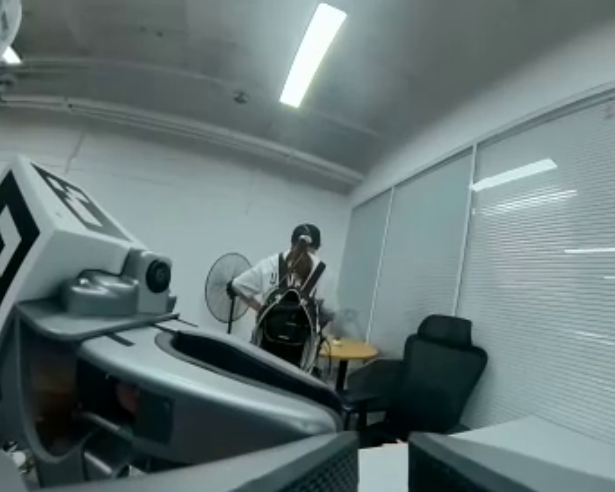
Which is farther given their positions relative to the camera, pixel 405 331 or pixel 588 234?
pixel 405 331

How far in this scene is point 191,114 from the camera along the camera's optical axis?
335.1 centimetres

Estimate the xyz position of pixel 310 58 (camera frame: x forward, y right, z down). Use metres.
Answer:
(1.928, -0.044, -1.405)

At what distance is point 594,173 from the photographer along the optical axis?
2.570ft

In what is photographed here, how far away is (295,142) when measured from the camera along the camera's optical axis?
3.504 m

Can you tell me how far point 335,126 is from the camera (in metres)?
3.344

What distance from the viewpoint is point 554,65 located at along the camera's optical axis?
42.38 inches

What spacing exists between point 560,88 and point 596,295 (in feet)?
3.923

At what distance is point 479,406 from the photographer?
1052 mm

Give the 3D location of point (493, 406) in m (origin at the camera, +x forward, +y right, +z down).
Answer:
(0.970, 0.885, 0.787)

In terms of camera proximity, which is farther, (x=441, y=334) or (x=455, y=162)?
(x=455, y=162)

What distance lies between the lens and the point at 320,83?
9.423 feet

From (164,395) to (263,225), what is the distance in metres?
3.317

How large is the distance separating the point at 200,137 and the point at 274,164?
3.054ft

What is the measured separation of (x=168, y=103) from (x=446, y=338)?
3962mm

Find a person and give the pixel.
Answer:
(290, 297)

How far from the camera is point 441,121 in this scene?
207.9 cm

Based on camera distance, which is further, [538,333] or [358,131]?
[358,131]
